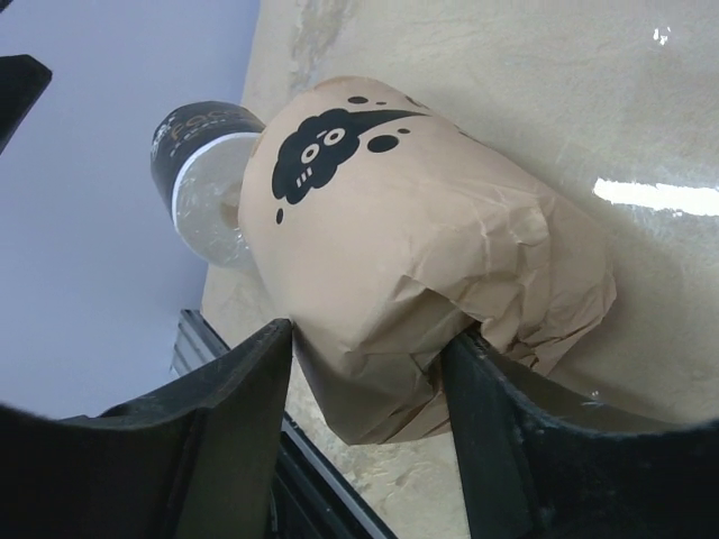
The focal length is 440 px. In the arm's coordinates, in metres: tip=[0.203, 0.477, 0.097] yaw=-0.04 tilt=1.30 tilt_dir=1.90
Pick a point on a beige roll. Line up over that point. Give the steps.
Beige roll: at (427, 225)
Where the gripper would land: (364, 329)
Offset right in the image ≈ 0.047 m
Offset up in the image ≈ 0.020 m
Image right, in the arm's axes = (cos(yaw), sin(yaw)) = (cos(-0.04), sin(-0.04)) = (0.999, -0.040)
Image up, in the arm's axes = (-sin(yaw), cos(yaw)) = (0.040, 0.999)
Move = offset right × image right + offset up × image up = 0.047 × (0.999, -0.040) + 0.020 × (0.040, 0.999) = (0.048, 0.018) m
New position = tip + move = (0.203, 0.477) + (0.048, 0.018) = (0.251, 0.495) m
Length of the move = √(0.048² + 0.018²) = 0.051 m
Lined up already (within 0.02 m)? 0.051 ≥ 0.02, so no
